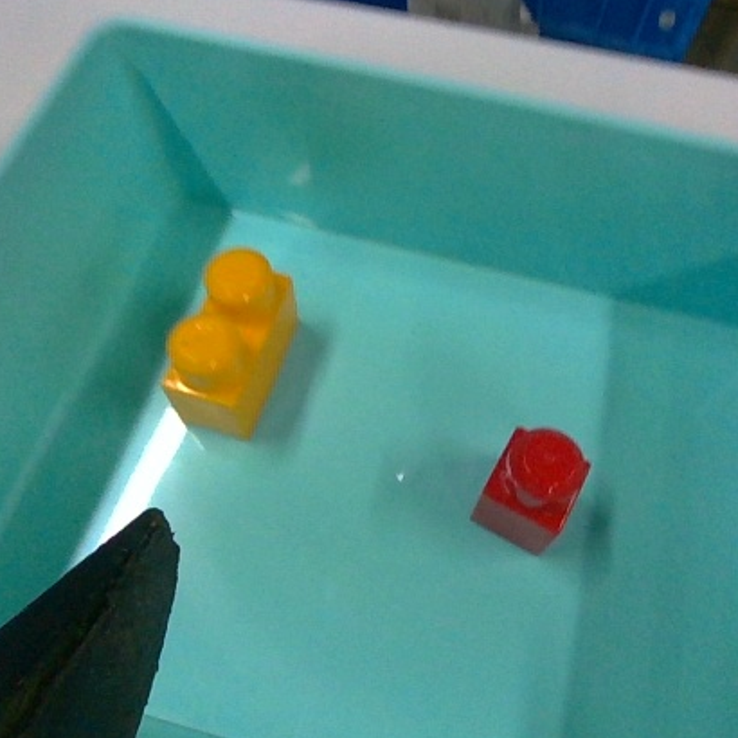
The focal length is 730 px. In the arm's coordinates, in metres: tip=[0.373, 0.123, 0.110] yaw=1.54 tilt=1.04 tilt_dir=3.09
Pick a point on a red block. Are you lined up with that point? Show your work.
Red block: at (531, 485)
Where the gripper would land, going straight down: (409, 665)
Gap right in the picture ≈ 0.037 m
Gap up in the picture ≈ 0.051 m
Picture right, in the arm's axes = (cos(yaw), sin(yaw)) = (cos(1.54), sin(1.54)) = (0.031, 1.000)
Picture up, in the arm's axes = (-sin(yaw), cos(yaw)) = (-1.000, 0.031)
Move = gap right * picture right + gap up * picture up = 0.037 * (0.031, 1.000) + 0.051 * (-1.000, 0.031) = (-0.050, 0.039) m
Goal = tip + move = (0.373, 0.123) + (-0.050, 0.039) = (0.323, 0.162) m
Distance to move = sqrt((-0.050)^2 + 0.039^2) = 0.063 m
Lined up (within 0.02 m)? 0.063 >= 0.02, so no
